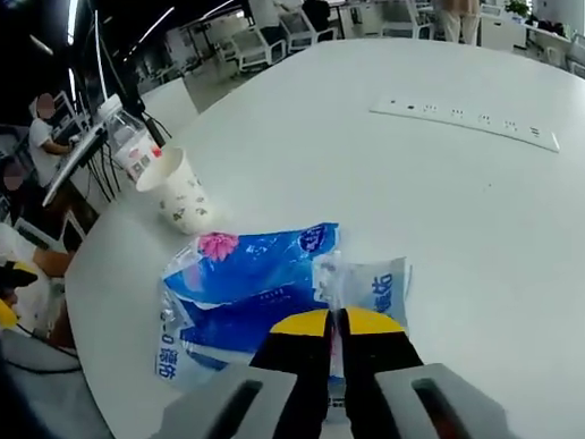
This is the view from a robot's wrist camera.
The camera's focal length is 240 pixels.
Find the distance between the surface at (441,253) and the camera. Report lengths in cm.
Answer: Roughly 15.6 centimeters from the viewpoint.
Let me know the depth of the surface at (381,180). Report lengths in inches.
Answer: About 8.7 inches from the camera.
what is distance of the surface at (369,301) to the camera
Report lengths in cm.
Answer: I'd say 14.7 centimeters.
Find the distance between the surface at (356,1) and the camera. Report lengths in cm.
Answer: That's 219.8 centimeters.
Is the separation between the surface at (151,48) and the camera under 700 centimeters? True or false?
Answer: True.
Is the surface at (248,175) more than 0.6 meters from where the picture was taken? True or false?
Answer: False.
